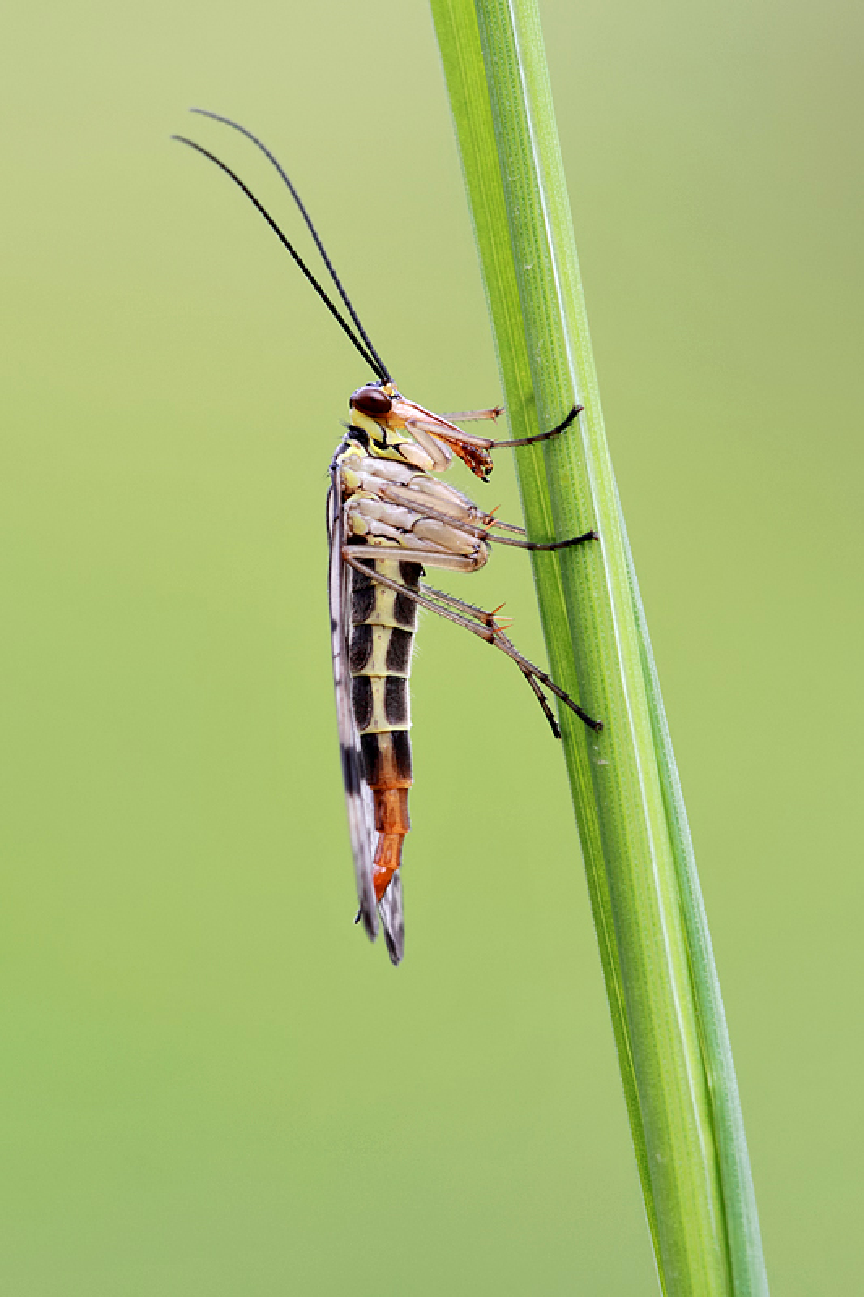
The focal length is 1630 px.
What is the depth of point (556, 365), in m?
0.033
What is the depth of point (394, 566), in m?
0.046
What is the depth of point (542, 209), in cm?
3.3
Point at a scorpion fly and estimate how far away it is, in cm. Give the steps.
Location: (388, 576)
Edge pixels: (245, 128), (401, 958)
Span in pixels = sqrt((401 - 245)^2 + (958 - 128)^2) = 845 px
Physical span ≈ 2.4 cm
Depth = focal length * physical span / span in pixels = 1630 * 2.4 / 845 = 4.6 cm
